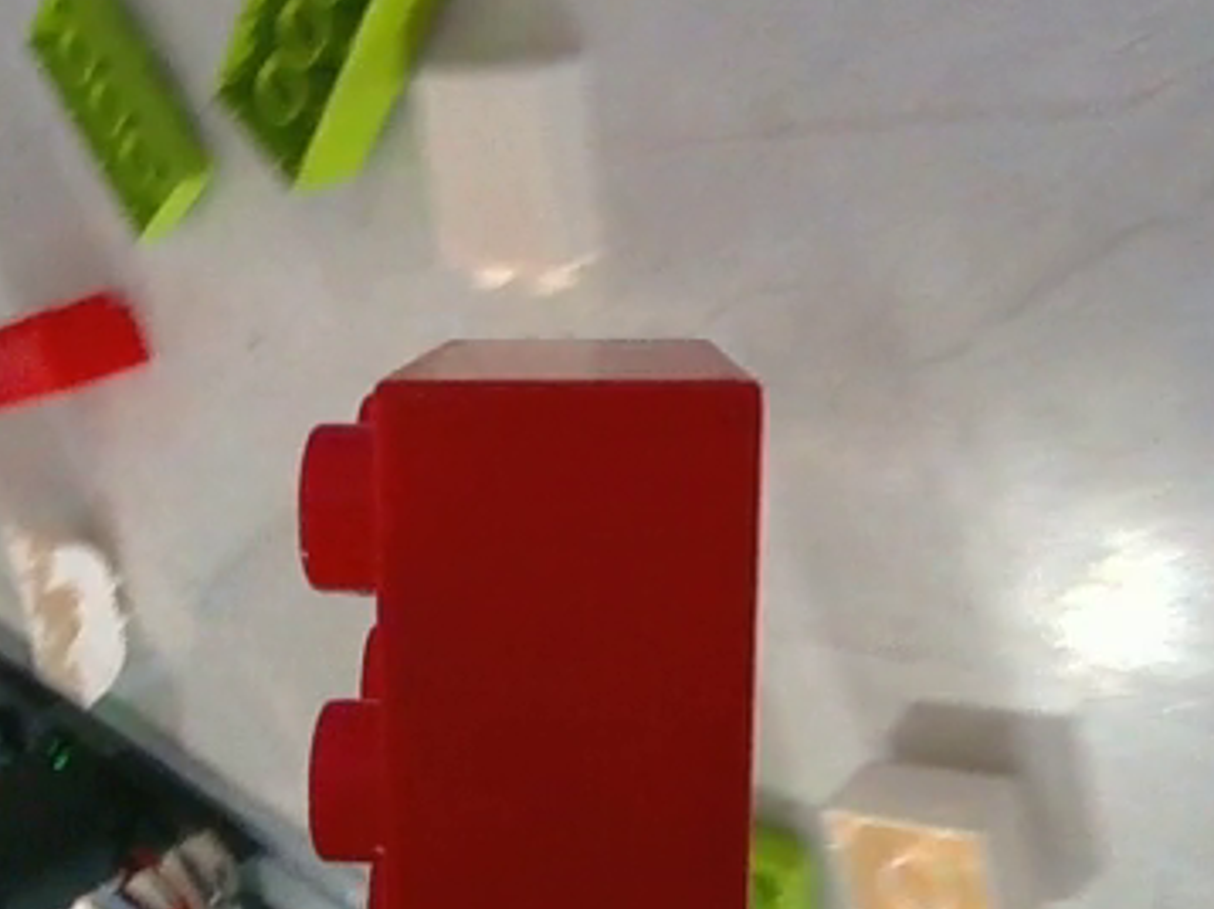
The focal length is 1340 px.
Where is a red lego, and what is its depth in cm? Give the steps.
Pixel: (544, 503)
Edge pixels: (317, 829), (747, 829)
Apparent size = 747 - 317 = 430 px
True size ≈ 2.5 cm
Depth = focal length × true size / apparent size = 1340 × 2.5 / 430 = 7.8 cm
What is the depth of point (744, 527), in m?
0.07
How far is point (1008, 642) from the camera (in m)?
0.24
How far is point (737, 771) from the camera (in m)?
0.07
